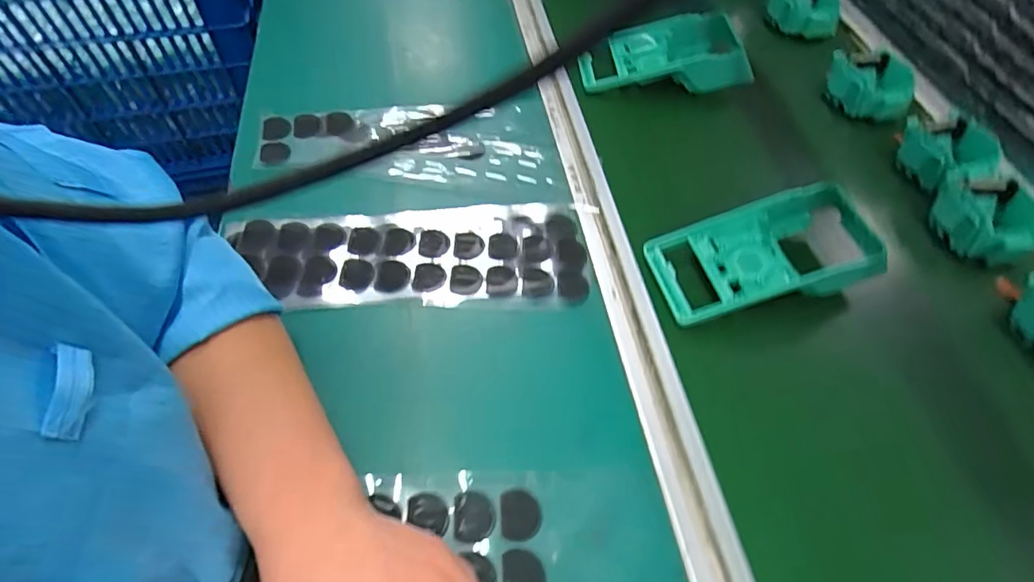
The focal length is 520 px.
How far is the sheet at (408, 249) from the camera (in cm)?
42.4
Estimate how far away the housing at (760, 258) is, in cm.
42.1
